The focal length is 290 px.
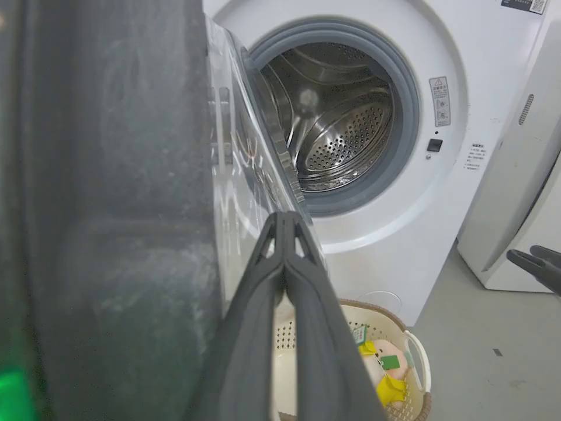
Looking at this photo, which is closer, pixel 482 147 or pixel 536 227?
pixel 482 147

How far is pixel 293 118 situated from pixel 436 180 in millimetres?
460

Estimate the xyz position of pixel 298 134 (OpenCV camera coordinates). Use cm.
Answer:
(5.1, -23.0, 85.5)

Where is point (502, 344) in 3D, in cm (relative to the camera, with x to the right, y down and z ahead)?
(56.6, 34.5, 69.8)

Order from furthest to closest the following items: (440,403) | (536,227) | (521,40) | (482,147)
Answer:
(536,227) → (440,403) → (482,147) → (521,40)

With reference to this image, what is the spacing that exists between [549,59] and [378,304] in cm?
72.2

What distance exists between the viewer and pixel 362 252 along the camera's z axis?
58.5 cm

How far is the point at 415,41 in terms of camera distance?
1.330ft

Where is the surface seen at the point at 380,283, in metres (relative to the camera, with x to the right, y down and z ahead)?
(0.217, 0.161, 0.625)

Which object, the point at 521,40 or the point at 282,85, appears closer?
the point at 521,40

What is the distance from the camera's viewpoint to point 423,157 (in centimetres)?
49.8

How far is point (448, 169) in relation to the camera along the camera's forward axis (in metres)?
0.494

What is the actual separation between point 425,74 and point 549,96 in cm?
47.3

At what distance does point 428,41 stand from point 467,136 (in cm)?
16.5

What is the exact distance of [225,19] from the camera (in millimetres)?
406

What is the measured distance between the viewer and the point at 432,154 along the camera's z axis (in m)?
0.493

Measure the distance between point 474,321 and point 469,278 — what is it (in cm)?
19.1

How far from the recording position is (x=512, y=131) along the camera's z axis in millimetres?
752

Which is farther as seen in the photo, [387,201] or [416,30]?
[387,201]

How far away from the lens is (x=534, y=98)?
67.7 cm

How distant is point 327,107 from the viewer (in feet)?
2.648

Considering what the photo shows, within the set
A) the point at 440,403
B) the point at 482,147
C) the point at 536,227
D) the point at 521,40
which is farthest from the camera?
the point at 536,227

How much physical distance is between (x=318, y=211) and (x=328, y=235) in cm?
5.9
